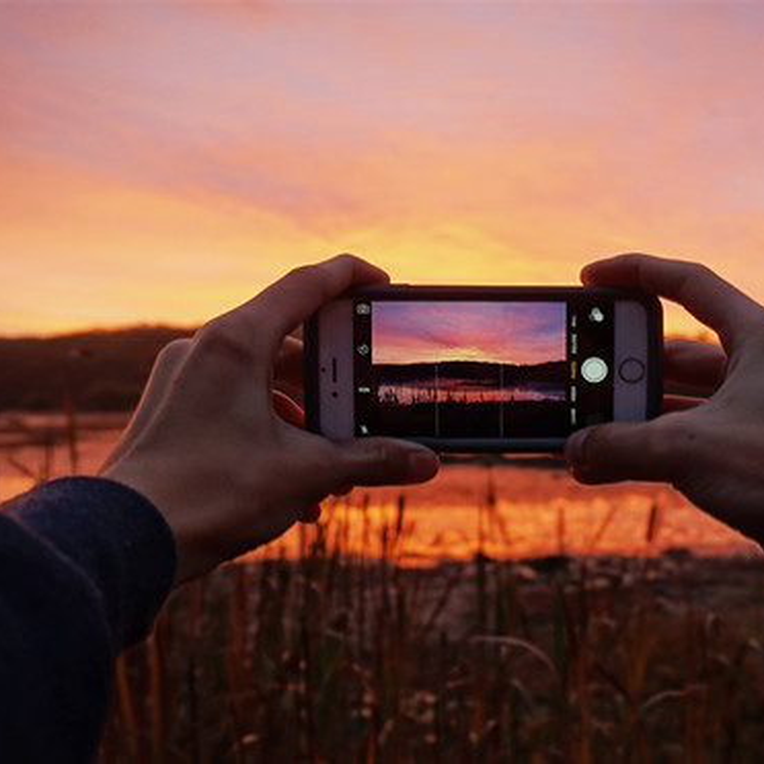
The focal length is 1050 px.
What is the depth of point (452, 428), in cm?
42.0
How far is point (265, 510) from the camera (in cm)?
36.5
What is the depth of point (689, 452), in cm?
35.8
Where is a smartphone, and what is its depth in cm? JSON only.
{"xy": [481, 364], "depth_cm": 42.5}
